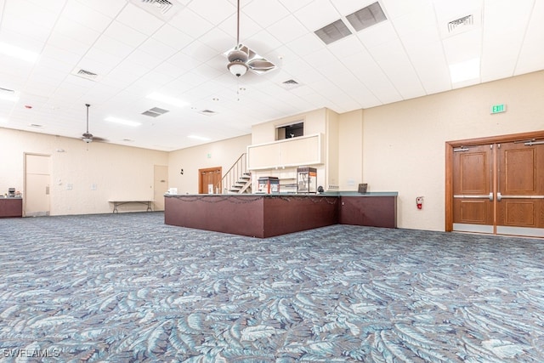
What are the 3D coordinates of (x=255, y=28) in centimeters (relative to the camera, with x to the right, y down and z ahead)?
(-28, -257, 438)

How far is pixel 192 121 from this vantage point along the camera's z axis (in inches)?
386

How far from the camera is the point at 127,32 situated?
4.45 m

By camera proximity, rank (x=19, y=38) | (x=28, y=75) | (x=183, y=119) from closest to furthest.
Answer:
(x=19, y=38) → (x=28, y=75) → (x=183, y=119)

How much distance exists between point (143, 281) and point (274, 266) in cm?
148

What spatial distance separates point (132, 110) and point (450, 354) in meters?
9.42

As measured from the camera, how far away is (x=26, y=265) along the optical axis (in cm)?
325

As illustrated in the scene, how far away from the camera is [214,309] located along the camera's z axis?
2.05 meters

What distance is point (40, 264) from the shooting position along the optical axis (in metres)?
3.29

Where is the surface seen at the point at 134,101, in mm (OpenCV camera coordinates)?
(-4014, -2336, 7625)

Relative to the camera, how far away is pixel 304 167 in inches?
316

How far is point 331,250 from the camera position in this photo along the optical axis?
4.19 meters

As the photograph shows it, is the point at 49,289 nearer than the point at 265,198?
Yes

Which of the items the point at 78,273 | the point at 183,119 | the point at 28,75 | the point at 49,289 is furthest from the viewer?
the point at 183,119

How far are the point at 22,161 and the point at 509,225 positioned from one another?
54.3 ft

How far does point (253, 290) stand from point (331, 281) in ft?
2.72

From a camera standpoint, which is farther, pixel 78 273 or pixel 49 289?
pixel 78 273

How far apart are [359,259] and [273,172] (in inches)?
239

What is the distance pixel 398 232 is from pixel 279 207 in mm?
3061

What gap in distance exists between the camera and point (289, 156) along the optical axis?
28.5ft

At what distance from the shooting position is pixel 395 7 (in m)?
3.90

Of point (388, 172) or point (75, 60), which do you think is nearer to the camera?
point (75, 60)

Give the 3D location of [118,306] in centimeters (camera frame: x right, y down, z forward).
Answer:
(-122, 100, 208)
